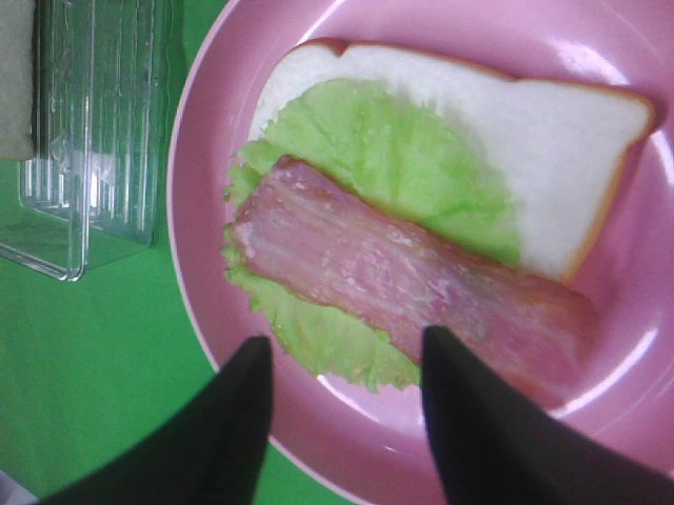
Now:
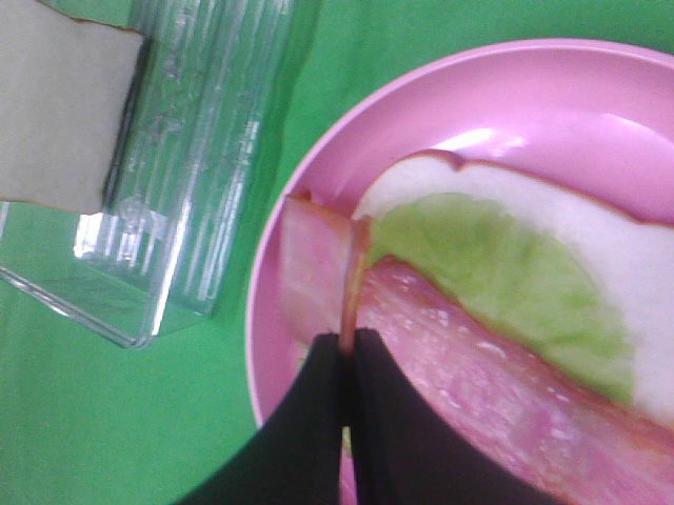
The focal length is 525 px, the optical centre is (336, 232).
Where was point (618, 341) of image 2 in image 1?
[501, 204]
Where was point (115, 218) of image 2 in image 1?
[49, 161]
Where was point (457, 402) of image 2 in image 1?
[364, 287]
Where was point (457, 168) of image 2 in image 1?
[339, 53]
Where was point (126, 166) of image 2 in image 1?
[49, 107]
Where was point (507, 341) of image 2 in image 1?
[401, 221]
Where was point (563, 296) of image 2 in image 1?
[447, 167]
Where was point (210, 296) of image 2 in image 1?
[147, 223]
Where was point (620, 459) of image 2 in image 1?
[513, 316]
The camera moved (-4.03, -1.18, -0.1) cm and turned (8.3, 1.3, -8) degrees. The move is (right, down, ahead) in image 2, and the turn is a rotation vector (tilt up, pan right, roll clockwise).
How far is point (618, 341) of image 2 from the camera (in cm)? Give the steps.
In image 1: (501, 204)
Lens distortion: small
Corrected for the turn = (501, 204) rotated by (-8.3, -1.3, 8) degrees = (486, 302)
Parallax in x = 486 - 618 = -132 px
Pixels from centre = 486 - 336 = 150 px
Depth = (focal length * move right - pixels from centre * move ahead) / parallax = (525 * (-4.03) - 150 * (-0.1)) / (-132) = (-2115.75 - (-15)) / (-132) = -2100.75 / (-132) = 15.9 cm
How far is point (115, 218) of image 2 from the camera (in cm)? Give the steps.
In image 1: (49, 161)
Lens distortion: small
Corrected for the turn = (49, 161) rotated by (-8.3, -1.3, 8) degrees = (45, 197)
Parallax in x = 45 - 115 = -70 px
Pixels from centre = 45 - 336 = -291 px
Depth = (focal length * move right - pixels from centre * move ahead) / parallax = (525 * (-4.03) - (-291) * (-0.1)) / (-70) = (-2115.75 - 29.1) / (-70) = -2144.85 / (-70) = 30.6 cm
